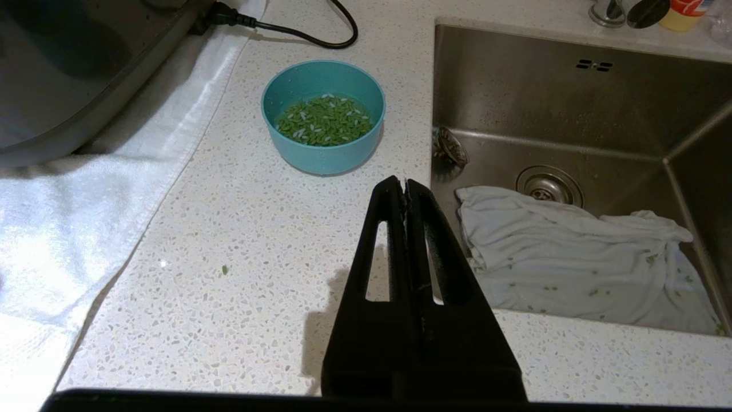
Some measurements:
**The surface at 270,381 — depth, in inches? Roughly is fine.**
10 in.

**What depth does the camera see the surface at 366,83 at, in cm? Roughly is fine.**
34 cm.

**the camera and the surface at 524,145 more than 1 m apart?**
No.

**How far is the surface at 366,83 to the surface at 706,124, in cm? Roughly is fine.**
54 cm.

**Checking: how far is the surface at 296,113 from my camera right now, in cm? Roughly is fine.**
35 cm.

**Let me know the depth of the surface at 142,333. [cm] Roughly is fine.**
26 cm.

